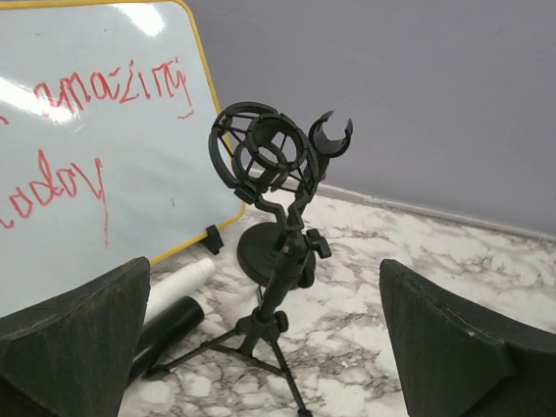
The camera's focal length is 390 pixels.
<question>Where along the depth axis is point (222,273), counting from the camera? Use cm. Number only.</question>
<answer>49.6</answer>
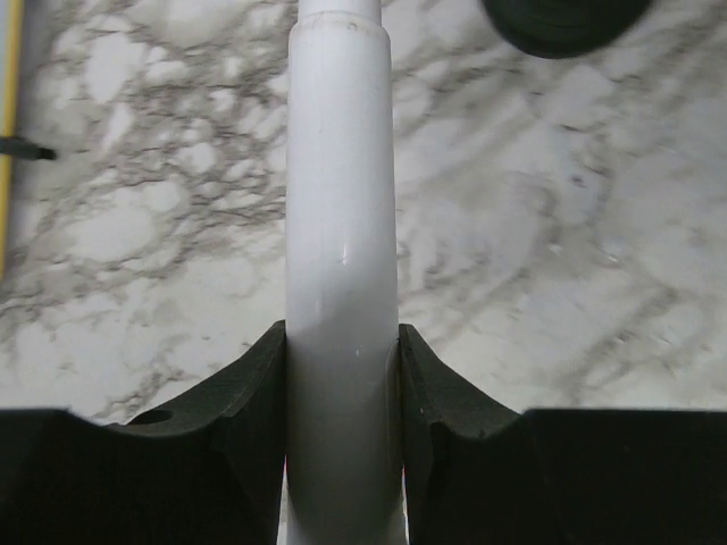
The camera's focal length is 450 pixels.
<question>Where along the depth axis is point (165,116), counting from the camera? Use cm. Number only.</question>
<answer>33.1</answer>
